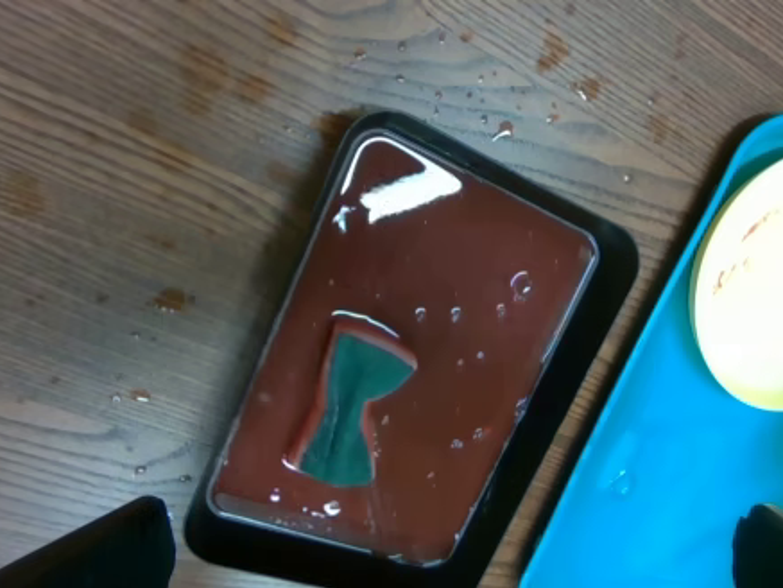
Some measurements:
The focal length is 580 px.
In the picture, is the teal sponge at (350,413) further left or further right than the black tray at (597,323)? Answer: left
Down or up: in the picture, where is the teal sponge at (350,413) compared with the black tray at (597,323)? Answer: down
